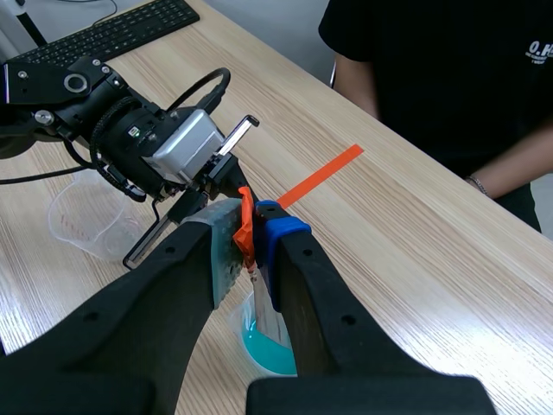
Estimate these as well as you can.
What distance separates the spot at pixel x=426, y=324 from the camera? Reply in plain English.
The spot at pixel x=426, y=324 has a depth from the camera of 39.2 centimeters.
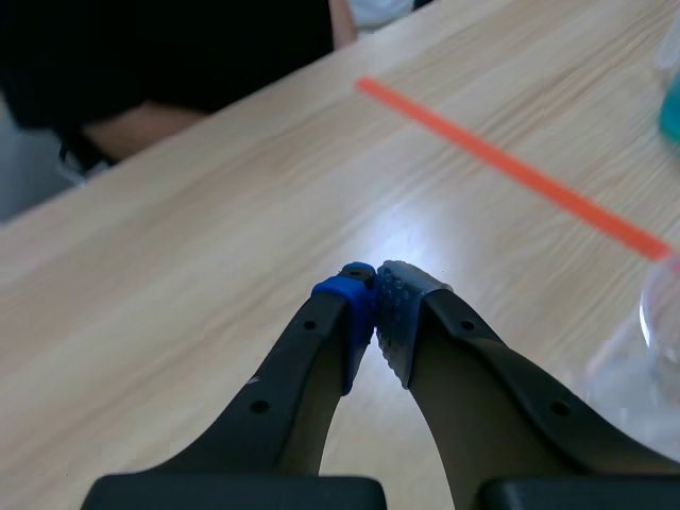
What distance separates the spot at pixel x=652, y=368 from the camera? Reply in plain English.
The spot at pixel x=652, y=368 has a depth from the camera of 24.1 centimeters.
